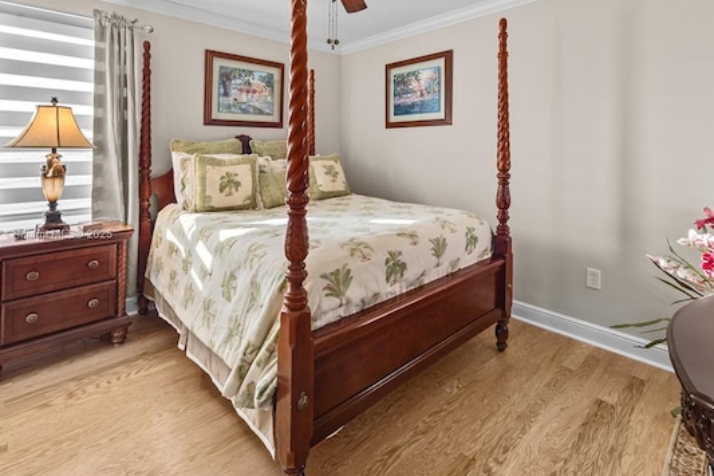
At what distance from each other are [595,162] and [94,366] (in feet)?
10.6

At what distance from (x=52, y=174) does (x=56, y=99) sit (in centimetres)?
45

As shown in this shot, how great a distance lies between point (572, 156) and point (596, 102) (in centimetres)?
35

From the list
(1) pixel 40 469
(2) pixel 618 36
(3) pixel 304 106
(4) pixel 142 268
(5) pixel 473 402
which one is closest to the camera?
(3) pixel 304 106

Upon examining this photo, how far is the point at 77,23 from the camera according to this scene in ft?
9.20

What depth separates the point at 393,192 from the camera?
3949mm

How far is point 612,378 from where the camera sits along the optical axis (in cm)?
227

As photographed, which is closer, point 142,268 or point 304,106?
point 304,106

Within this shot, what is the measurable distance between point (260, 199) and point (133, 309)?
1287 millimetres

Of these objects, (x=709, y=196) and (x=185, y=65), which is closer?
(x=709, y=196)

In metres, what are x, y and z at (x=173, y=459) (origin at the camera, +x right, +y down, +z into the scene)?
(-0.74, 0.89, 1.72)

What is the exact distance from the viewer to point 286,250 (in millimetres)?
1370

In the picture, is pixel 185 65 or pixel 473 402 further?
pixel 185 65

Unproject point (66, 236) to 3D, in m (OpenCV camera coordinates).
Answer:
(-1.65, -0.01, 2.43)

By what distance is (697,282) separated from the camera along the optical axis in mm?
1684

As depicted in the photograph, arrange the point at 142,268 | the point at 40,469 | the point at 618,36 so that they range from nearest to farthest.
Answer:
the point at 40,469 < the point at 618,36 < the point at 142,268

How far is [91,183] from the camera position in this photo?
2.92 meters

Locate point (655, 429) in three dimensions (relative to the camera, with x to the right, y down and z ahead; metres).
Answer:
(1.33, 0.85, 1.83)

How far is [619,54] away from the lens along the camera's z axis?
2452 mm

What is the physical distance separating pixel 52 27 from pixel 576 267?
148 inches

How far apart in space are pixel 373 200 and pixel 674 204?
193cm

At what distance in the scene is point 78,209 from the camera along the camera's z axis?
116 inches

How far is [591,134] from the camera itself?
2612 mm
